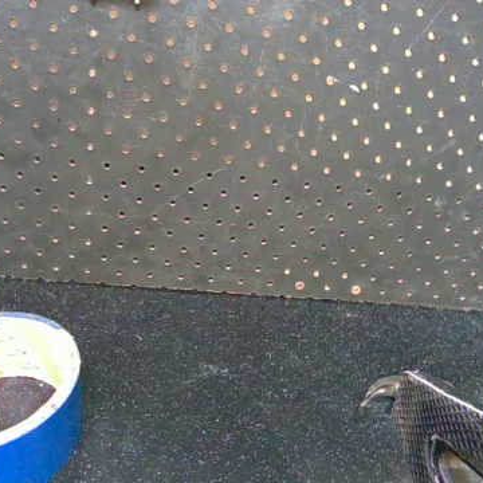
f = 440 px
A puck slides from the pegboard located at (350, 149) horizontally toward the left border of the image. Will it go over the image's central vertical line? yes
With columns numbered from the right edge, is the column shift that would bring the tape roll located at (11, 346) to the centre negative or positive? negative
